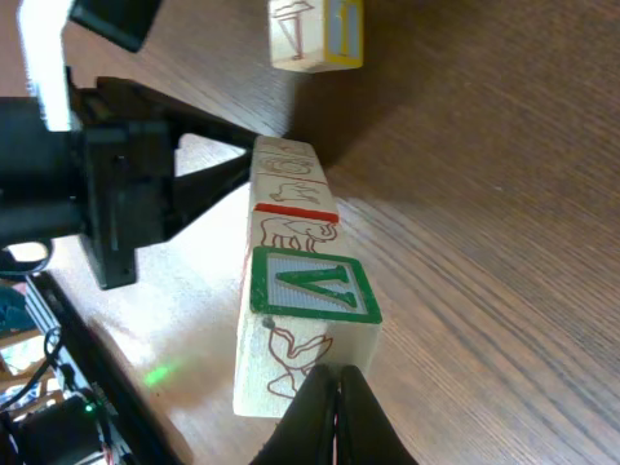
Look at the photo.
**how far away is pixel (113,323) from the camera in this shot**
Roughly 43.9 centimetres from the viewpoint.

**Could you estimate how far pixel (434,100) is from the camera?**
It's 17.7 centimetres away.

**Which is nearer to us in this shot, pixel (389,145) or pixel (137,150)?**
The nearer one is pixel (137,150).

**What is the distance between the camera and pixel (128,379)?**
44.6 centimetres or so.

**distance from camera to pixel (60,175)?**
15.9 centimetres or so.

